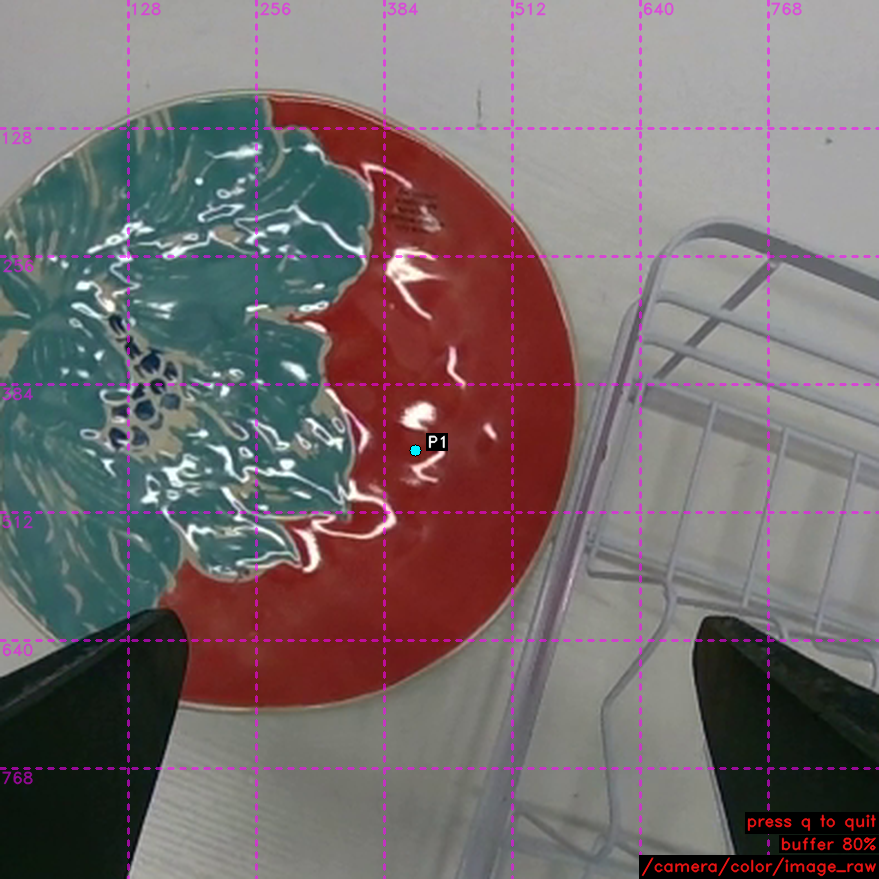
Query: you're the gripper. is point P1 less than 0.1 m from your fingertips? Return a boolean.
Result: False
